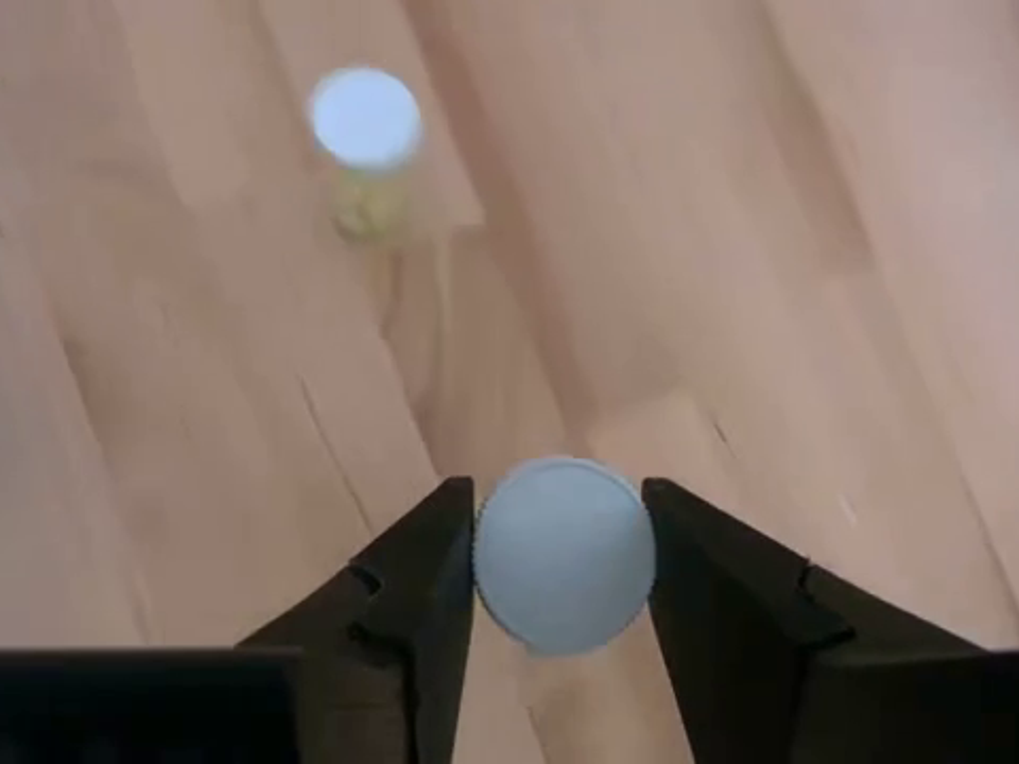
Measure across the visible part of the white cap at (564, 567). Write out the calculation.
Actual size ≈ 2.7 cm
Edge pixels: (564, 459), (564, 652)
Size in the image = 652 − 459 = 193 px
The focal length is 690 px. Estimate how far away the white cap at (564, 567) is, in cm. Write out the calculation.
Distance = focal length × actual size ÷ size in the image = 690 × 2.7 ÷ 193 = 9.7 cm
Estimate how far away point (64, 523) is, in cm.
20.2
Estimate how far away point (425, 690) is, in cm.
6.6
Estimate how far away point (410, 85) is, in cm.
24.3
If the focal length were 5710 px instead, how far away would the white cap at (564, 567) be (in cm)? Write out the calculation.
Distance = focal length × actual size ÷ size in the image = 5710 × 2.7 ÷ 193 = 79.9 cm
